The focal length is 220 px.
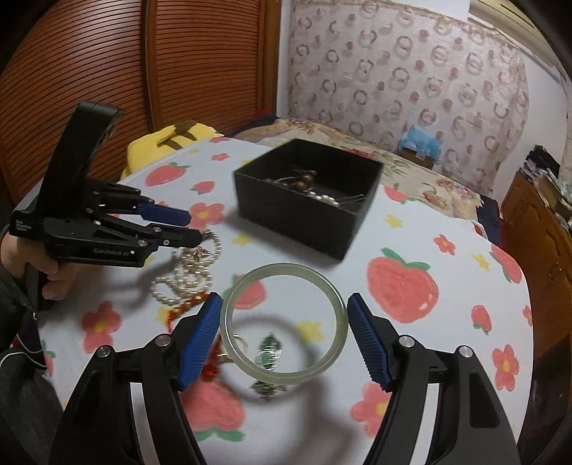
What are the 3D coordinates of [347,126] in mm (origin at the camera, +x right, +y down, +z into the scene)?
(610, -1117, 1878)

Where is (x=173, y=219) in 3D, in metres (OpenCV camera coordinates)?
(-0.116, -0.023, 0.207)

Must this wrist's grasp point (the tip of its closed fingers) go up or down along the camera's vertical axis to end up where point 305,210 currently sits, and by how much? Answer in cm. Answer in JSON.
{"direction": "up", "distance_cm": 6.4}

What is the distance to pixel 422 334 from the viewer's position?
0.487 feet

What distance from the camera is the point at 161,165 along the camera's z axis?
1.177 feet

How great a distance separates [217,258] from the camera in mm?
204

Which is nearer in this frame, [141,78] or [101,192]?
[101,192]

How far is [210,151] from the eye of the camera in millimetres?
393

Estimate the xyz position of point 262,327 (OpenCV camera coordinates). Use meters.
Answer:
(-0.017, 0.065, 0.157)

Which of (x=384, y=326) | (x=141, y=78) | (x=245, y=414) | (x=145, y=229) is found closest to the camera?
(x=384, y=326)

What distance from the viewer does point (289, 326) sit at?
0.523ft

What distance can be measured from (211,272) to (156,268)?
6.0 cm

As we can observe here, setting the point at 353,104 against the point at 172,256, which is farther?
the point at 353,104

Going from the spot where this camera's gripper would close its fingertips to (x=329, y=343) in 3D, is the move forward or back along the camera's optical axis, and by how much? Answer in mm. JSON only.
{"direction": "forward", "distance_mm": 20}

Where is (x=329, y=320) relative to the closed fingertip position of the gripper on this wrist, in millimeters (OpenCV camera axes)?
(34, 25, 33)

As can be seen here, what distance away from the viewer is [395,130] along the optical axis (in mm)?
1640

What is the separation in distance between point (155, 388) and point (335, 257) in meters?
0.183

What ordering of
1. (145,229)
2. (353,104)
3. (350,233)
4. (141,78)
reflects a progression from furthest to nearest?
(353,104)
(141,78)
(350,233)
(145,229)

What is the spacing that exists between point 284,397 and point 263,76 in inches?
58.29

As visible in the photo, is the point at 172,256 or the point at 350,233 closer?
the point at 350,233

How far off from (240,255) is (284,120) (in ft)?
4.406

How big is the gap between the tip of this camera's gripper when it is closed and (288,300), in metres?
0.047

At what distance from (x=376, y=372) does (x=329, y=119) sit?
2.289 m

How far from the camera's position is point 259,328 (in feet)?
0.516

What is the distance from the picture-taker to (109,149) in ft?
2.017

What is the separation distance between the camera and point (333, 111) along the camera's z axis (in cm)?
185.1
